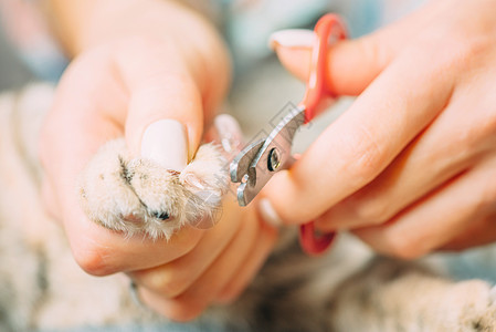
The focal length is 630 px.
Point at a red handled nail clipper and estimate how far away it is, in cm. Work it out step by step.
Pixel: (285, 132)
Edges: (303, 249), (327, 14)
Span in the image = √((327 − 303)² + (249 − 14)²) = 236 px
Actual span ≈ 6.5 cm
Depth = focal length × actual span ÷ span in the image = 630 × 6.5 ÷ 236 = 17.4 cm
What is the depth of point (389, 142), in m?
0.175
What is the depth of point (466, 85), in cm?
17.6
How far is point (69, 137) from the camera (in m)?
0.183
